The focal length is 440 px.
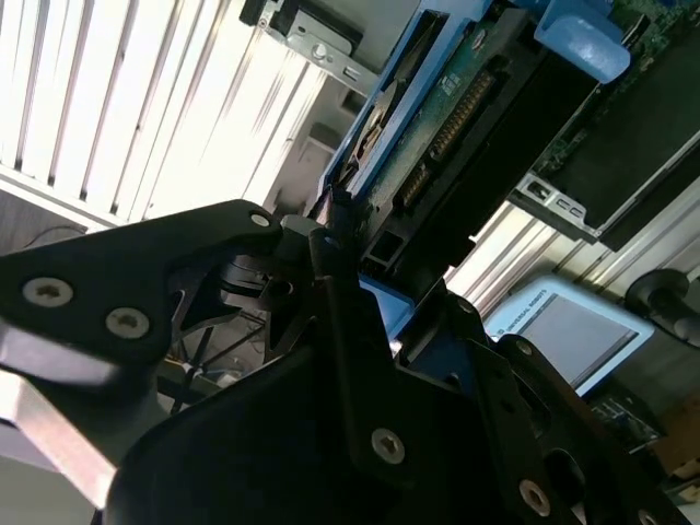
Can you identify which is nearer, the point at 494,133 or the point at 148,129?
the point at 494,133

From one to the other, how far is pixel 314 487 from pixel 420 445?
0.71 inches

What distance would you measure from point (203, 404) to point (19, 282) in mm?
34

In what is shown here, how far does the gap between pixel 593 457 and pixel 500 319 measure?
0.54 metres

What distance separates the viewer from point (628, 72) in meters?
0.44

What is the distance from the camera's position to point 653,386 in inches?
74.88

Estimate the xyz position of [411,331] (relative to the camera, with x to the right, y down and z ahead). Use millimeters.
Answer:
(19, 22, 131)

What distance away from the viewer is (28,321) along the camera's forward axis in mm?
61

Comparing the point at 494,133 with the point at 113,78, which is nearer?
the point at 494,133

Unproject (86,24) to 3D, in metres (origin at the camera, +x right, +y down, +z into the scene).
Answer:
(-0.273, -0.247, 0.448)

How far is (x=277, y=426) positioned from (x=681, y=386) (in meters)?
2.42

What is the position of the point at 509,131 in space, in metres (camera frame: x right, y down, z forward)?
(0.040, -0.032, 0.107)

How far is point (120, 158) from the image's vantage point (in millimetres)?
527

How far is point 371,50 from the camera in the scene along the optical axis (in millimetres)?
311

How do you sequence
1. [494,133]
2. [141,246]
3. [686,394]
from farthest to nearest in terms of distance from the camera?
[686,394], [494,133], [141,246]

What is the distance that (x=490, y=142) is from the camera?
0.358 feet

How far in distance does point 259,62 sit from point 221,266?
42.5 centimetres

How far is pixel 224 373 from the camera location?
1830mm

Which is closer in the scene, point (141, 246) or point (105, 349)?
point (105, 349)

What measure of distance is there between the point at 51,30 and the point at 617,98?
1.976ft

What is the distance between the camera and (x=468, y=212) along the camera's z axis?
0.388 feet

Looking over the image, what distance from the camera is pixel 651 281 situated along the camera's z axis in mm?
601

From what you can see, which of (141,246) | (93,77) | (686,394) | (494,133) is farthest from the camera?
(686,394)
